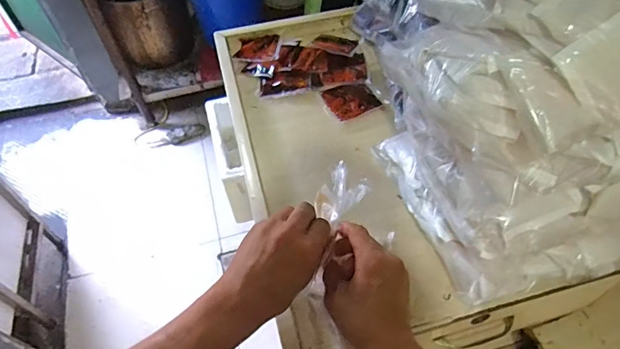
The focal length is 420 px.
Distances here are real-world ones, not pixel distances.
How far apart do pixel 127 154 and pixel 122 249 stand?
22.37 inches

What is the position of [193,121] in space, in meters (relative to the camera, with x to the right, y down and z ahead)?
(-0.606, -0.276, 2.187)

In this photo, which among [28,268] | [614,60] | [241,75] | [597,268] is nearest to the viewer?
[614,60]

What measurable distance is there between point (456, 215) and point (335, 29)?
513mm

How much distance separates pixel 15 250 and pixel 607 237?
168.6 cm

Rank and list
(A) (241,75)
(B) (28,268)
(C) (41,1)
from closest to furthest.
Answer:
(A) (241,75) → (B) (28,268) → (C) (41,1)

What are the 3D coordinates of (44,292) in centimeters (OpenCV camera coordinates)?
(-100.1, 44.5, 159.3)

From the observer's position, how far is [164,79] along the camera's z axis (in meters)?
2.003

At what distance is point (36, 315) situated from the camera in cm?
141.9

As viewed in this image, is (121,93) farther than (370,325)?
Yes

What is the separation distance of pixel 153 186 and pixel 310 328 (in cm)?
164.6

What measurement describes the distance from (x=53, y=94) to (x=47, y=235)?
1075 mm

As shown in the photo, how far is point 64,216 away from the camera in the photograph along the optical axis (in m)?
1.855

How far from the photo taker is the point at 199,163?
196.2 cm

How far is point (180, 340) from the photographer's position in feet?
1.132

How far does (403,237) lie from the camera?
0.550 meters

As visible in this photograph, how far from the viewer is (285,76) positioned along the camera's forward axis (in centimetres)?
72.6

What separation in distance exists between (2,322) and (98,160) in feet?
3.265

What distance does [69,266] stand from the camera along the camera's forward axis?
5.620ft

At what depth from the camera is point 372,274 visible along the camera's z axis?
37.6 centimetres

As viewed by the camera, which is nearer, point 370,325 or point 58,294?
point 370,325

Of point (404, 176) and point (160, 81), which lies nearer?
point (404, 176)

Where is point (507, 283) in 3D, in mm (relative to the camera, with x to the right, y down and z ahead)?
(217, 119, 463)
